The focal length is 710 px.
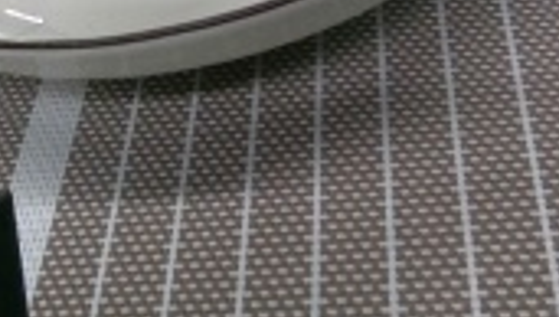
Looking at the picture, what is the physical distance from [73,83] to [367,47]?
6.4cm

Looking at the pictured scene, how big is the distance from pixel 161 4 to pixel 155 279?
6.3cm

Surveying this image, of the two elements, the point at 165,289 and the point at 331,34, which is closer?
the point at 165,289

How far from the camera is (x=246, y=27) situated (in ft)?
0.37

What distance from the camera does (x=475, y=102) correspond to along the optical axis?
0.13m

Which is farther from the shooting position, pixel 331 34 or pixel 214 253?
pixel 331 34

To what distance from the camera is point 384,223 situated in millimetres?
122

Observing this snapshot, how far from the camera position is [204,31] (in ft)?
0.37

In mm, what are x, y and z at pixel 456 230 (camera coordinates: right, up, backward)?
(30, -12, -118)

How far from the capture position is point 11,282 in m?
0.09

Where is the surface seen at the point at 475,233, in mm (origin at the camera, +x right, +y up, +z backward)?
(33, -13, -117)

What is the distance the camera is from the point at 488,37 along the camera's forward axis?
0.462ft

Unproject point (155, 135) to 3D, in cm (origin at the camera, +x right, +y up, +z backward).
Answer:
(-2.5, 0.5, -14.4)

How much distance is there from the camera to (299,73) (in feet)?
0.48

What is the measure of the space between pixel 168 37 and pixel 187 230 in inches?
1.41

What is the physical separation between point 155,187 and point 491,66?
6.9 cm

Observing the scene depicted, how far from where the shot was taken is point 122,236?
13.1cm

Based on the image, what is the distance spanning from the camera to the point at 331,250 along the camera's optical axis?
0.396ft

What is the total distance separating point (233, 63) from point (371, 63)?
0.095 feet

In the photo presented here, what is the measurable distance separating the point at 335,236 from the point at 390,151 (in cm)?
2.0
